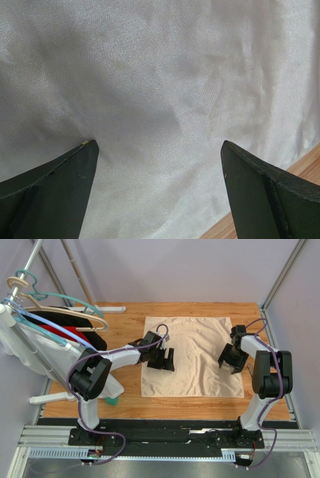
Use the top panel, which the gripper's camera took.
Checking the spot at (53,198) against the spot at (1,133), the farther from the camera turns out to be the spot at (1,133).
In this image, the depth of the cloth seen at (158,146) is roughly 17.7 cm.
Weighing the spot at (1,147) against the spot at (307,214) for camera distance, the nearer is the spot at (307,214).
